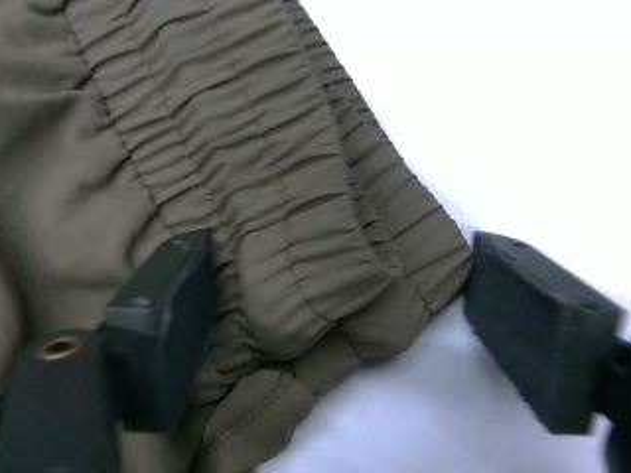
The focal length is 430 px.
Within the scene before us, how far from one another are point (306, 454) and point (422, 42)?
0.129 metres

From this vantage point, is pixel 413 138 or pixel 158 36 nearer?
pixel 158 36

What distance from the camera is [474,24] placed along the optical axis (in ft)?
0.466

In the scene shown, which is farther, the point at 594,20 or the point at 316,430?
the point at 594,20

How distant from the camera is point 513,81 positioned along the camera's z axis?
13.4 centimetres

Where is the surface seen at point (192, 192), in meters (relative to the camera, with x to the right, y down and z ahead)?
(-0.028, -0.010, 0.096)

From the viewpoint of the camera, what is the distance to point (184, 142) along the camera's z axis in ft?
0.320

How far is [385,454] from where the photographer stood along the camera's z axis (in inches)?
4.73

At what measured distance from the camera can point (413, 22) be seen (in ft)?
0.477

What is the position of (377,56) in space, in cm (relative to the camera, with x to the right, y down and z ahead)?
(2.1, -6.0, 14.4)

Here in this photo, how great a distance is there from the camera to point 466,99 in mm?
135

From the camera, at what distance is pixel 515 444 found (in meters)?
0.117

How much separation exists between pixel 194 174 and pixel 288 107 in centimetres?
2.6

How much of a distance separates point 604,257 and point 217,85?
109 millimetres

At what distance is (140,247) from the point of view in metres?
0.098

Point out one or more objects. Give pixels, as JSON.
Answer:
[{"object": "gathered elastic waistband", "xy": [310, 237]}]

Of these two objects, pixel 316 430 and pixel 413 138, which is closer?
pixel 316 430

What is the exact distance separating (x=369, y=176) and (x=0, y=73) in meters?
0.102
